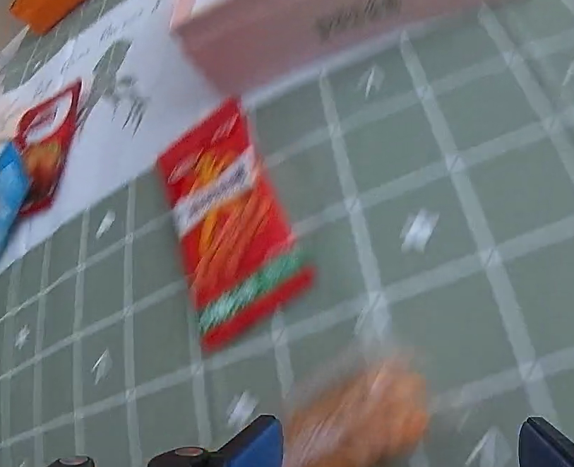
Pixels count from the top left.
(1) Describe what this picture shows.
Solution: A blurry view of a table with a green cloth patterned with white lines and stars, with red packets, a pink box-like object and other items on it.
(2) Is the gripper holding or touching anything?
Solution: A blurry orange item sits between the dark fingertips, but it isn't clear whether they are touching it.
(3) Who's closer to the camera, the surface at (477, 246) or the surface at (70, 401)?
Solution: surface at (477, 246)
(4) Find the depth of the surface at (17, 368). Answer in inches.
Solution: 13
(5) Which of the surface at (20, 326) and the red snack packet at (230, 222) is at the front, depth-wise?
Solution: red snack packet at (230, 222)
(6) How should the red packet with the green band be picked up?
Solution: Grip it gently by its opposite edges so the packet isn't crushed or torn.
